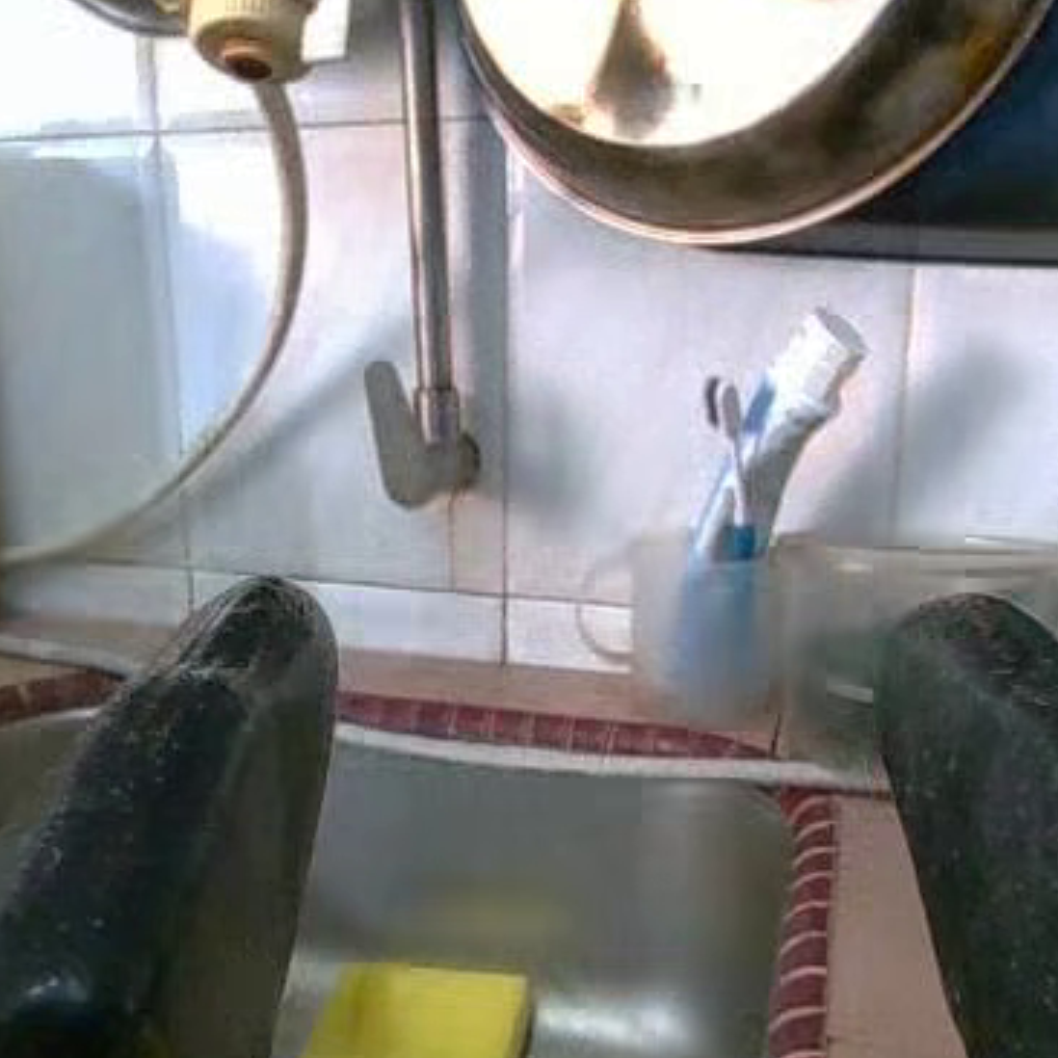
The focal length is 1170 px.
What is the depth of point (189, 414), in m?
0.652
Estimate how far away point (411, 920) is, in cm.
57.3
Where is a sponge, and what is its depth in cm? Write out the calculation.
Pixel: (417, 1039)
Opposite edges: (320, 1024), (521, 1050)
Span in the image = √((521 - 320)² + (1050 - 1024)²) = 203 px
Real span ≈ 9.7 cm
Depth = focal length × real span / span in the image = 1170 × 9.7 / 203 = 55.9 cm
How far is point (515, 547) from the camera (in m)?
0.613
